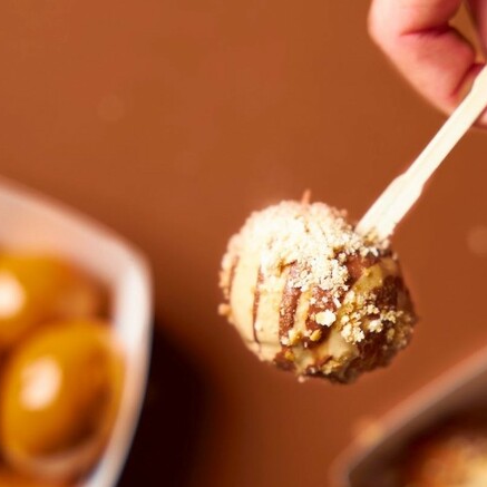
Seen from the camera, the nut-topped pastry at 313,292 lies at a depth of 240 millimetres.
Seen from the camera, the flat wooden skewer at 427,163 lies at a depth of 259 millimetres.
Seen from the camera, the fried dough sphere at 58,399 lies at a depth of 348 millimetres.
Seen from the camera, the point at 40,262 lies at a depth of 367 millimetres.
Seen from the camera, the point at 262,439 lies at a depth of 380 millimetres.
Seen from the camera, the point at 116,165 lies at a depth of 382 millimetres.
